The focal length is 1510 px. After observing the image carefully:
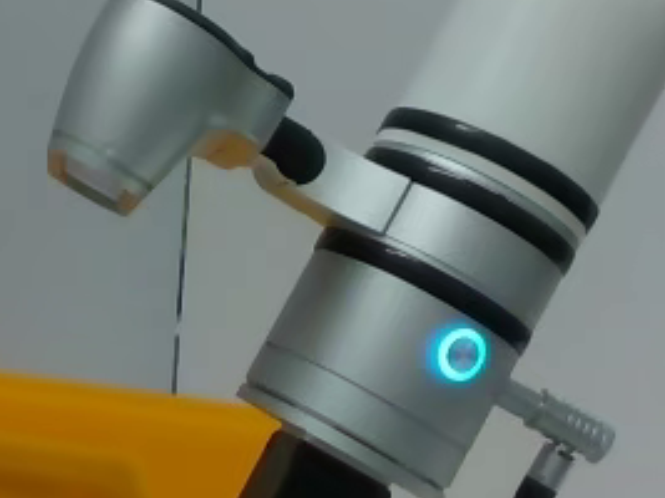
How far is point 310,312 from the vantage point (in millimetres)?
373

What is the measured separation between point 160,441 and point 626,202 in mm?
336

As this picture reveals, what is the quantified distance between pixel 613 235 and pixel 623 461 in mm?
120

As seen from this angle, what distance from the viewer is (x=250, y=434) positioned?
1.923ft

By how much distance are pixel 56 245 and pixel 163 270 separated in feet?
0.392

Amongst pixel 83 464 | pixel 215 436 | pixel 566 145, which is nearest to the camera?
pixel 566 145

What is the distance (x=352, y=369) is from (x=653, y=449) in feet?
1.645

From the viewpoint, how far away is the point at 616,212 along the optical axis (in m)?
0.834

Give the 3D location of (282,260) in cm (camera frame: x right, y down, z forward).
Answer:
(-2.9, 0.7, 89.4)

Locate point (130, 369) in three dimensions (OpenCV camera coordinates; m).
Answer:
(-0.115, 0.070, 0.868)

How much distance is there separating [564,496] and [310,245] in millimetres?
197

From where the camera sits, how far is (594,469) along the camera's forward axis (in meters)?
0.839

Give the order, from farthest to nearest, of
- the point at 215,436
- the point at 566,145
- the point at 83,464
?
the point at 215,436, the point at 83,464, the point at 566,145

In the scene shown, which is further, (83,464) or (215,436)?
(215,436)

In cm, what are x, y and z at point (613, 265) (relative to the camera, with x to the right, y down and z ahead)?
(14.7, 0.9, 83.5)

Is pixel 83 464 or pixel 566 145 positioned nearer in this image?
pixel 566 145

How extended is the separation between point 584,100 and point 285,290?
1.726ft

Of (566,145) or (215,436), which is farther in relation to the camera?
(215,436)

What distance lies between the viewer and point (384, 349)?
36.1cm

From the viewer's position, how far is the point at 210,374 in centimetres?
91.0

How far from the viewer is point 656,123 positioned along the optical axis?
828 mm

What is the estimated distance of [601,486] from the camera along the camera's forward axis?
2.747 ft

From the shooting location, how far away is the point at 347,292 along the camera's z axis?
36.8cm
